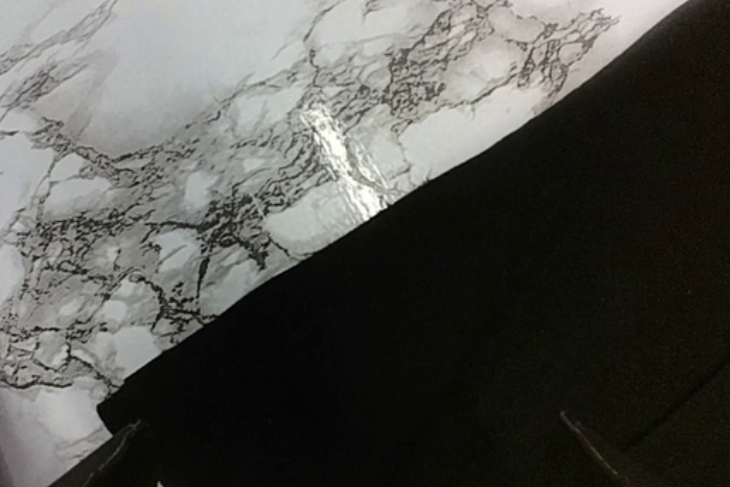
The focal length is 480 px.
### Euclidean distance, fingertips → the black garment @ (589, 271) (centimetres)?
12.4 centimetres

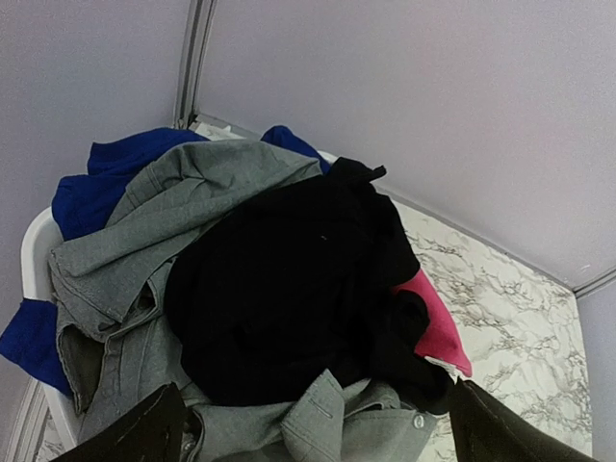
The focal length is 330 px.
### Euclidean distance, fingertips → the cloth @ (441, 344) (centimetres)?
23.7 centimetres

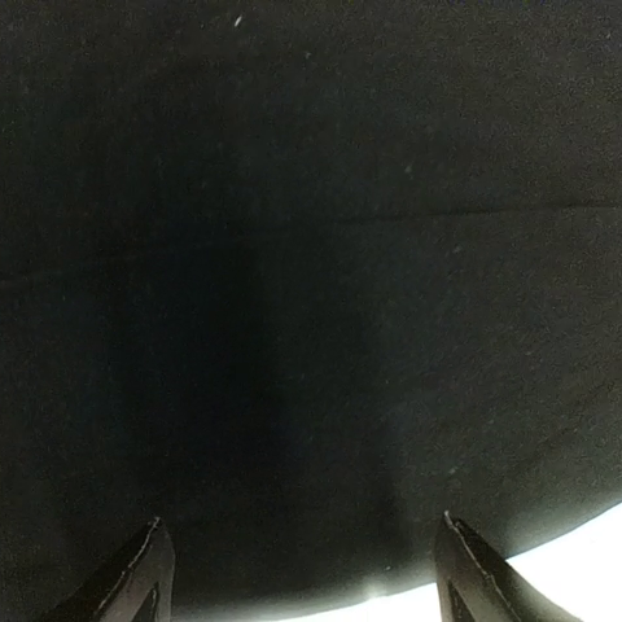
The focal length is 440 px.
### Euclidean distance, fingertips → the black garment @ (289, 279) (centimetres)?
7.8 centimetres

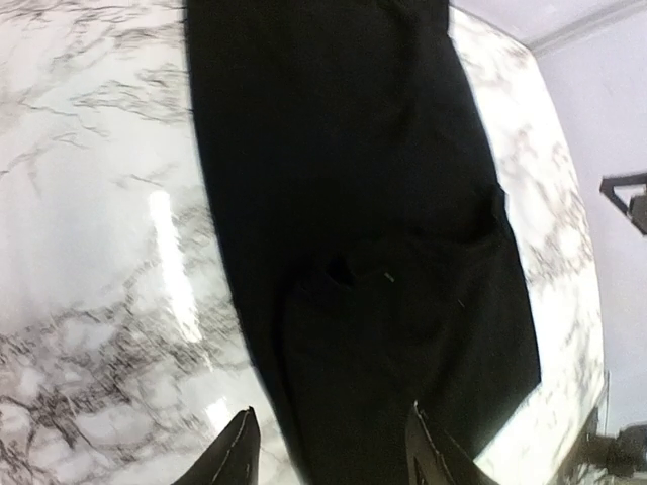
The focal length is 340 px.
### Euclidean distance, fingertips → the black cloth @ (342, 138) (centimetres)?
17.6 centimetres

